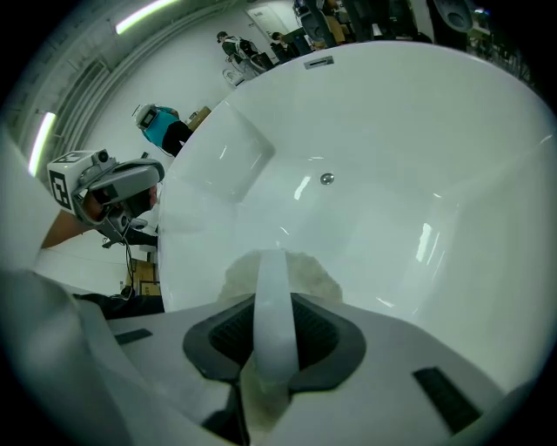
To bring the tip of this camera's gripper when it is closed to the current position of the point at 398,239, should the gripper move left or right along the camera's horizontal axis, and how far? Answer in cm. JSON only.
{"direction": "right", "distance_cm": 40.0}

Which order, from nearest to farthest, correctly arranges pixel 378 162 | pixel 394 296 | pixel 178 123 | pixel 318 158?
1. pixel 394 296
2. pixel 378 162
3. pixel 318 158
4. pixel 178 123

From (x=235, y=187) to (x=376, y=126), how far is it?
822 mm

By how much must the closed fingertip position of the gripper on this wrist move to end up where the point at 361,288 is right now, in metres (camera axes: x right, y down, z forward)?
(0.271, 0.134, 0.256)

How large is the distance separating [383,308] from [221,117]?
1.263 metres

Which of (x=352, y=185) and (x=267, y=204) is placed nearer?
(x=352, y=185)

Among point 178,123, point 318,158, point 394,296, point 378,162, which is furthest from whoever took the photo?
point 178,123

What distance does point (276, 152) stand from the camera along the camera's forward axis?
813 millimetres

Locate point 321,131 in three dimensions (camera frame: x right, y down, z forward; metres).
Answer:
(0.186, -0.437, 0.486)

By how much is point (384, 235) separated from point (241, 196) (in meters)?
0.789

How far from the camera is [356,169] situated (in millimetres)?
501

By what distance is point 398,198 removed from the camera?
0.381 m

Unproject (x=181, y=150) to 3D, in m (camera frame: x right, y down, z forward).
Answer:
(-0.617, -0.506, 0.644)

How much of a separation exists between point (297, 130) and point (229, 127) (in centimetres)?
48.3

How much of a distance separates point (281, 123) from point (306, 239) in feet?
2.048

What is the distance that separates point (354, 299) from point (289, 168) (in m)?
0.692

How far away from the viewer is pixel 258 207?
0.709m

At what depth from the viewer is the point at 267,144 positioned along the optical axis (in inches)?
31.98

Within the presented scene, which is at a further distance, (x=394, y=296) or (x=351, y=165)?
(x=351, y=165)

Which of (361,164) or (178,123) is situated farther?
(178,123)

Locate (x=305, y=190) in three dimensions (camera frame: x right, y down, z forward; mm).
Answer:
(122, -189, 602)

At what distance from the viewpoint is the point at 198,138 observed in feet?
2.191

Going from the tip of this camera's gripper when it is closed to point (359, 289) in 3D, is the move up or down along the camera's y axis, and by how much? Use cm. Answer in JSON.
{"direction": "down", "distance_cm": 13.7}

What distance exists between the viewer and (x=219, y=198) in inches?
32.35

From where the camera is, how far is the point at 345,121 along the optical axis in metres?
0.377

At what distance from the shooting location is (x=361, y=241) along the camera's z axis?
1.348ft

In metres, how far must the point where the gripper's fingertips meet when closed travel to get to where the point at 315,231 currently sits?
0.432
